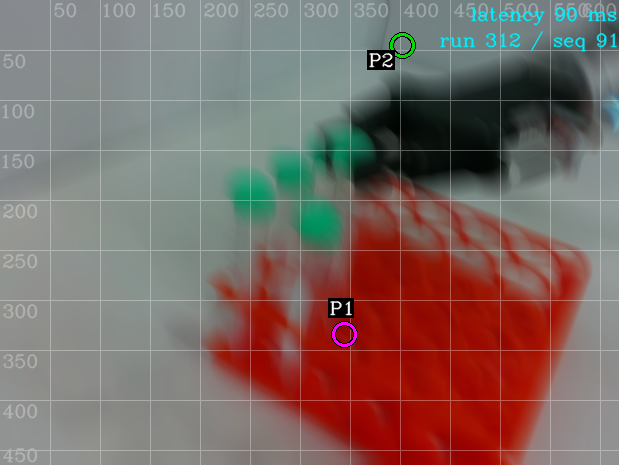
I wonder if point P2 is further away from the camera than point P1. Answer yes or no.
Yes.

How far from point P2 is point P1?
Roughly 29.6 in.

